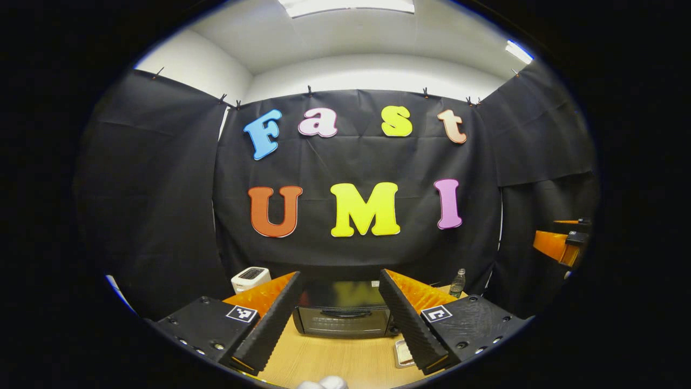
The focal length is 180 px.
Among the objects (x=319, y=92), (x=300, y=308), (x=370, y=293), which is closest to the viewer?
(x=300, y=308)

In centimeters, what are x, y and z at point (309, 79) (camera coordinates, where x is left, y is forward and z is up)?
(25.5, 99.7, 104.2)

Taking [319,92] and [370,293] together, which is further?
[319,92]

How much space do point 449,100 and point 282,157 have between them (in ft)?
3.80

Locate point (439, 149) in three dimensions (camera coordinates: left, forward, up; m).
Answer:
(-0.533, 0.806, 0.307)

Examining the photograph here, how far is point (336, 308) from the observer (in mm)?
377

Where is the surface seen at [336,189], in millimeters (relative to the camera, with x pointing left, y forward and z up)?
(31, 829, 53)

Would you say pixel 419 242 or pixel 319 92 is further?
pixel 319 92

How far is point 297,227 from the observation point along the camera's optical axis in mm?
809

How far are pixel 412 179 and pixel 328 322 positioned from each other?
31.28 inches

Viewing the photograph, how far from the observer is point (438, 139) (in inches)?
32.17

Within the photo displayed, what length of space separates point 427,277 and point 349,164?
79.3cm

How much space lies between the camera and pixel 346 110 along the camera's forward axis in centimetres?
88.0

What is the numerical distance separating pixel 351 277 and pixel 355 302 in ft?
1.16

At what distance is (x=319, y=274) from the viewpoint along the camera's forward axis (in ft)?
2.48

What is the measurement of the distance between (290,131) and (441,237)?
3.435ft

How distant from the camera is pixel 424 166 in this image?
81.2 cm

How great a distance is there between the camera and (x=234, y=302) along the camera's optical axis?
7.6cm

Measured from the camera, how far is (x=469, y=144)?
2.505 feet

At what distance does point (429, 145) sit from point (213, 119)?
1.33 meters

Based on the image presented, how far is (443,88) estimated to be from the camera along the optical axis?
0.87 metres

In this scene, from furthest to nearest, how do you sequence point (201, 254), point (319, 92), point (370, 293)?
point (319, 92), point (201, 254), point (370, 293)
